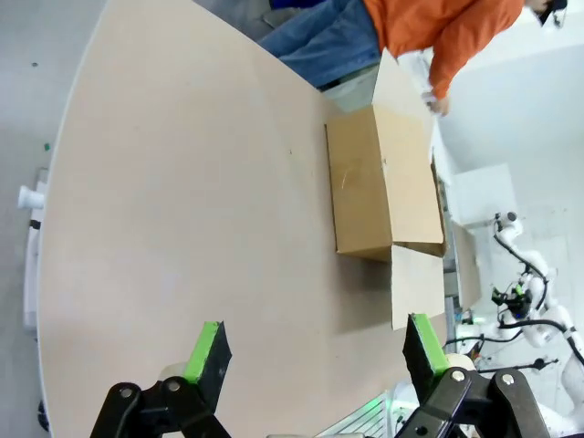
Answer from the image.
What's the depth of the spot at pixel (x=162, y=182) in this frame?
30.7 centimetres or so.
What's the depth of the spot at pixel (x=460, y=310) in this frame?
183.1 centimetres or so.
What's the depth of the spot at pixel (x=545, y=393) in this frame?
214.1 centimetres or so.
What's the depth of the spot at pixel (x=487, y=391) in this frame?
8.6 centimetres or so.
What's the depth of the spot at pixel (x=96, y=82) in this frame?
25.3 centimetres or so.
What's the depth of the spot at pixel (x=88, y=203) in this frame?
24.1 centimetres or so.
